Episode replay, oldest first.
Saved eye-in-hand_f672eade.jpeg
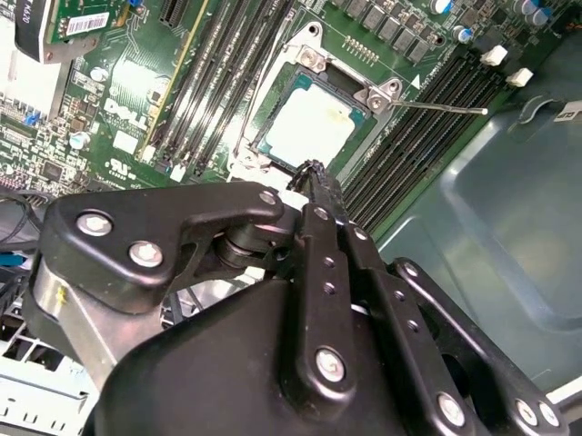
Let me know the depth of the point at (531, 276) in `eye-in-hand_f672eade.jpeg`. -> About 15.4 centimetres.
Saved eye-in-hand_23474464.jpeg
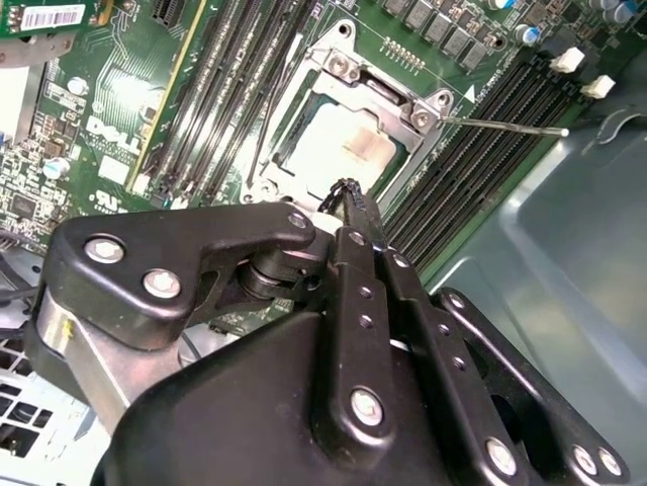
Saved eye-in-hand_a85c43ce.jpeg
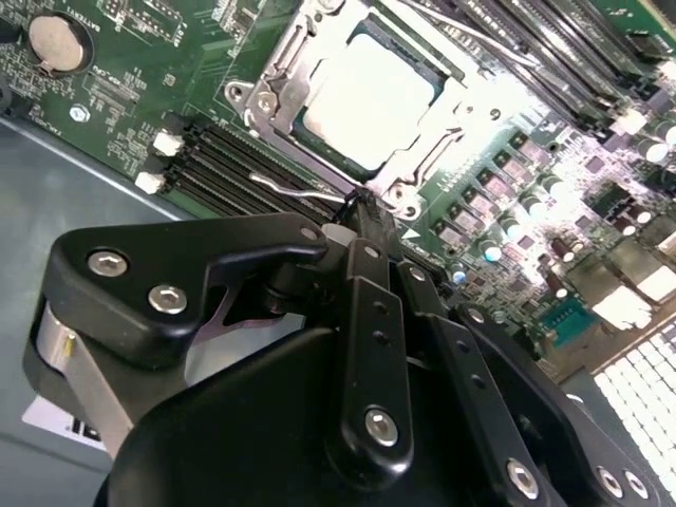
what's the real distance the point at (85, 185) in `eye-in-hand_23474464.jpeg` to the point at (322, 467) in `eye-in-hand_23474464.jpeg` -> About 20.7 centimetres.
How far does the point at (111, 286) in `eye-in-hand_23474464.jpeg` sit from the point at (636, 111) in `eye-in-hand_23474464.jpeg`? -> About 21.1 centimetres.
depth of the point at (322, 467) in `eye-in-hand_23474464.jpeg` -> About 6.1 centimetres.
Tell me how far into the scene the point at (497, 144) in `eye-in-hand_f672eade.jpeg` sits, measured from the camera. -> About 21.3 centimetres.
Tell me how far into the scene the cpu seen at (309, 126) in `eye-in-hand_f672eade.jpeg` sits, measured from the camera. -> About 21.4 centimetres.
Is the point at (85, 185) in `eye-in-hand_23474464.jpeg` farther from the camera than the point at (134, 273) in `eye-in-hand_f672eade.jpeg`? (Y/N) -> Y.
